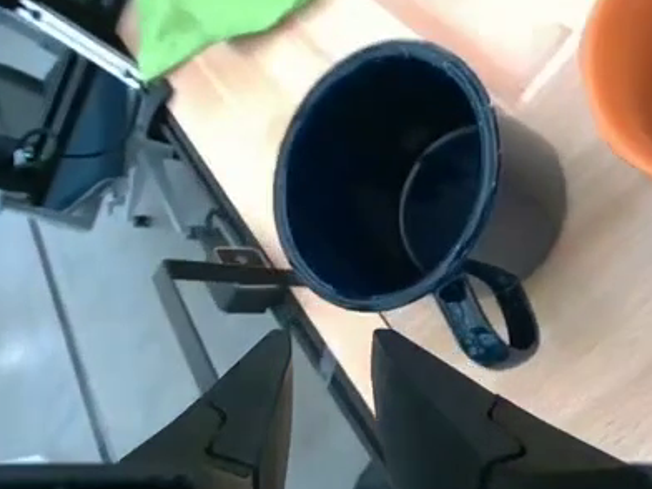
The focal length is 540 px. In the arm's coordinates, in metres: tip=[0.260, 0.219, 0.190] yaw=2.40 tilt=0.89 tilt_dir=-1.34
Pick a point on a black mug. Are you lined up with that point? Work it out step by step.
Black mug: pixel (408, 180)
Where the gripper would land if lowered straight down: (592, 330)
Error right in the image ≈ -0.081 m
Error up in the image ≈ 0.075 m
Image right, in the arm's axes = (cos(yaw), sin(yaw)) = (cos(2.40), sin(2.40)) = (-0.737, 0.675)
Image up, in the arm's axes = (-sin(yaw), cos(yaw)) = (-0.675, -0.737)
Move = error right × image right + error up × image up = -0.081 × (-0.737, 0.675) + 0.075 × (-0.675, -0.737) = (0.009, -0.110) m
Goal = tip + move = (0.260, 0.219) + (0.009, -0.110) = (0.269, 0.109) m
Distance to move = √(0.009² + (-0.110)²) = 0.110 m
Lined up (within 0.02 m)? 0.110 ≥ 0.02, so no
